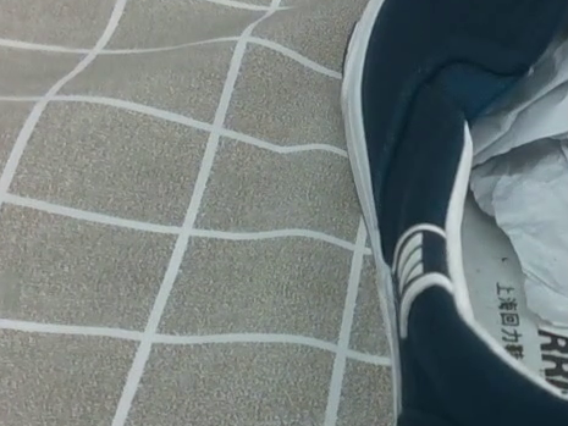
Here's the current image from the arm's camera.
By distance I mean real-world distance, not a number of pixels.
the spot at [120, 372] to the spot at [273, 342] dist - 0.036m
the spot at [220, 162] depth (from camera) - 0.330m
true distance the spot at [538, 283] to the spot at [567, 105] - 0.044m
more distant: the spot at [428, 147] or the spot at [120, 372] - The spot at [120, 372]
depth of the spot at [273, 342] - 0.276m
